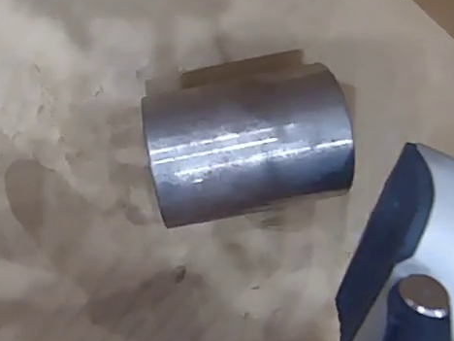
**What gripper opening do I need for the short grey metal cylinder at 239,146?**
To grasp the short grey metal cylinder at 239,146, the gripper must open about 3.4 cm.

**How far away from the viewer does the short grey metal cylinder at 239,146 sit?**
The short grey metal cylinder at 239,146 is at a depth of 11.5 cm.

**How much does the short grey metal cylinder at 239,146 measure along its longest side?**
At its longest, the short grey metal cylinder at 239,146 measures roughly 5.1 cm.

